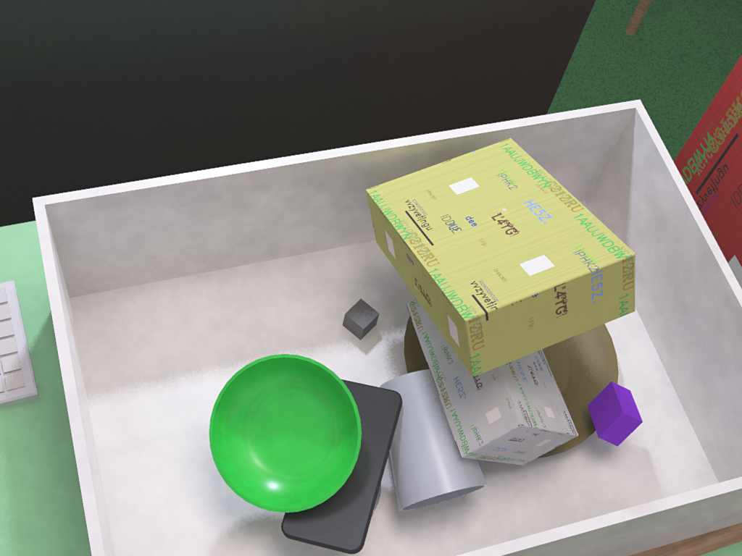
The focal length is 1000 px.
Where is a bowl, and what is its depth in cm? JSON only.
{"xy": [285, 433], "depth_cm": 88.7}
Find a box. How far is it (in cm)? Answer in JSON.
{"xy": [501, 255], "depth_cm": 83.7}
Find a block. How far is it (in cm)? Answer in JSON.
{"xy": [614, 413], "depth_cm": 95.2}
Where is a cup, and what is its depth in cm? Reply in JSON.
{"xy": [427, 447], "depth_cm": 89.4}
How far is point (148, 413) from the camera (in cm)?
96.5
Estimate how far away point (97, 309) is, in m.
1.014
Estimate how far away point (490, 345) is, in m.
0.807
